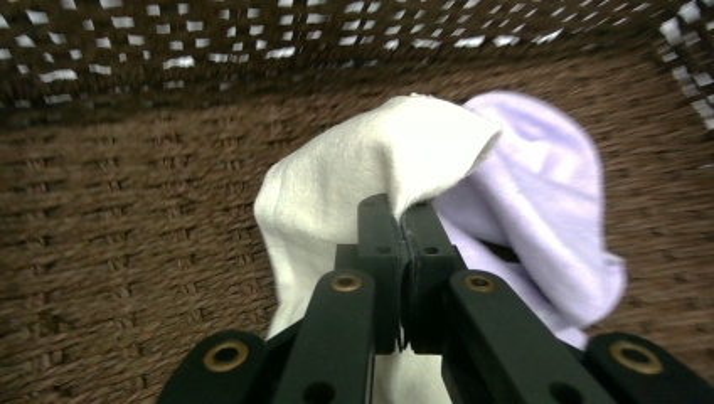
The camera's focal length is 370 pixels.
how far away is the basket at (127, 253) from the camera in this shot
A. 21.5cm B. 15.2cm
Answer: B
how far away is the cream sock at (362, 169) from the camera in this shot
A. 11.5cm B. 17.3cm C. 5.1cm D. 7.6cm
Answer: A
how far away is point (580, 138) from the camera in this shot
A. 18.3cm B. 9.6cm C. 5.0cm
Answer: A
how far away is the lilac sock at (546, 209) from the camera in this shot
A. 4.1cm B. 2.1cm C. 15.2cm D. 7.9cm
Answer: C
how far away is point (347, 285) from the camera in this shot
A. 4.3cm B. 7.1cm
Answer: B
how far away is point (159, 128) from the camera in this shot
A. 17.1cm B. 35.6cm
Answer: A
